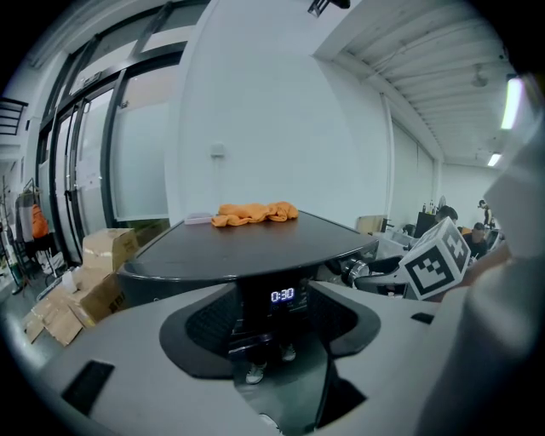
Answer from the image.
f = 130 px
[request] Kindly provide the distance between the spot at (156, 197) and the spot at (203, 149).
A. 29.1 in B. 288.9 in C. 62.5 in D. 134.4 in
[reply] A. 29.1 in
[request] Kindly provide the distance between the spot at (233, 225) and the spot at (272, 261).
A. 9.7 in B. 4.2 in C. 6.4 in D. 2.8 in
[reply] A. 9.7 in
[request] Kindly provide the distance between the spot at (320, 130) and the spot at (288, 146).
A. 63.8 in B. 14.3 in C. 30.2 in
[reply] B. 14.3 in
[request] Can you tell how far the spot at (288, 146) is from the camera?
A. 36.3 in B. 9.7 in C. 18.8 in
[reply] A. 36.3 in
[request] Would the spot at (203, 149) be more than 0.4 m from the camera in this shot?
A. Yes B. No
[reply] A. Yes
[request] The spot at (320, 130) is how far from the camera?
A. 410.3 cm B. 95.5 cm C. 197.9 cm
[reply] B. 95.5 cm
